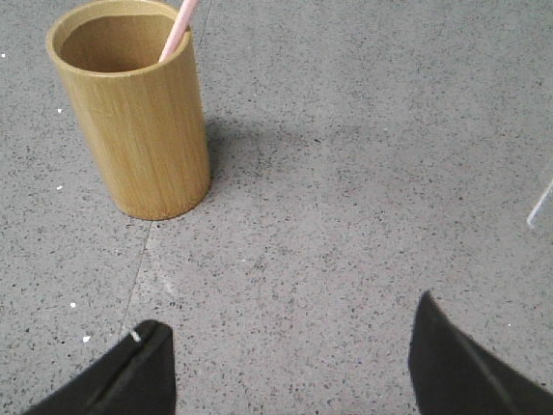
[request] From the camera's view, to sweep the pink-white chopstick near (184, 19) away from the gripper, do you sweep to the right?
[reply] no
[request] If a hand at the photo's centre reaches for the cup near (135, 103), does it go right or left?
[reply] left
[request] Would the pink-white chopstick near (184, 19) be cut away before the middle if you cropped the photo bit by bit from its left side?
[reply] yes
[request] If the gripper and the cup near (135, 103) were listed in the camera's left-to-right order, would the cup near (135, 103) come last?
[reply] no
